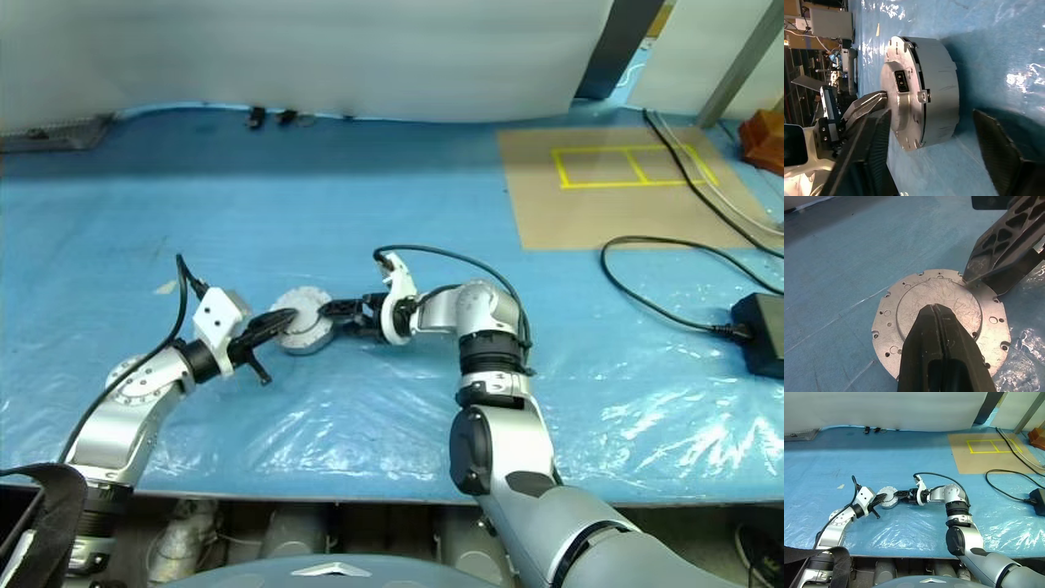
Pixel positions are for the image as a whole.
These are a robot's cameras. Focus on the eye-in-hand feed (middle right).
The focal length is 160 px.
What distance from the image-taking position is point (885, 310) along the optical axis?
120mm

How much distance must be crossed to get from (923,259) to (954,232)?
0.076 metres

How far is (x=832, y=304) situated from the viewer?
0.185 m

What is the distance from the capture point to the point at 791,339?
0.162 m

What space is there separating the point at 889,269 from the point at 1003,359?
0.161m

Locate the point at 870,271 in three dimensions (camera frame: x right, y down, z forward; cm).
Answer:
(-6.0, -3.0, 21.2)

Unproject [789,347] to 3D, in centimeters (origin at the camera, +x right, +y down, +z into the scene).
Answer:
(-12.5, 5.2, 15.6)

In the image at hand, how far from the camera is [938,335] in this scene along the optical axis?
0.067m

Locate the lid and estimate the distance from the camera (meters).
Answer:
[943,293], 0.120 meters

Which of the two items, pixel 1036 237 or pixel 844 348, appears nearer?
pixel 1036 237

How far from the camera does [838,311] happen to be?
17.6cm

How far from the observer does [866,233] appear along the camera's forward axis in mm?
285

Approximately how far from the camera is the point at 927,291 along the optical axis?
0.404 ft

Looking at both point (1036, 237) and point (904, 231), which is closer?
point (1036, 237)

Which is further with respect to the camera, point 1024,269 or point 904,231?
point 904,231

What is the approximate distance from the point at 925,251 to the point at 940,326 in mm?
169

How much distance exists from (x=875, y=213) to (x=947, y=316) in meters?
0.329

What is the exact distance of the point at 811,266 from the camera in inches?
9.67
